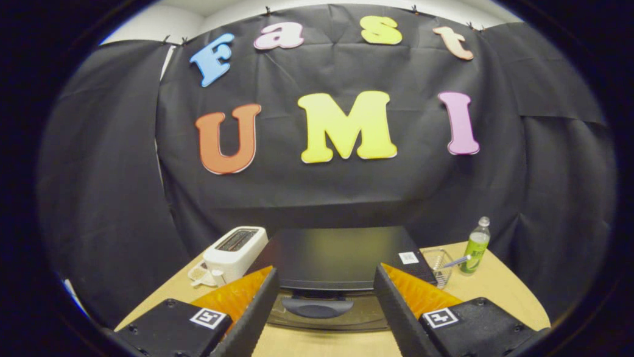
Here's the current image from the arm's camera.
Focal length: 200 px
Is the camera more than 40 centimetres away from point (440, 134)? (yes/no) Yes
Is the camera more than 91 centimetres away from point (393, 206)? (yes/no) No
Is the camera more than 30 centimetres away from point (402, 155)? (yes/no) Yes
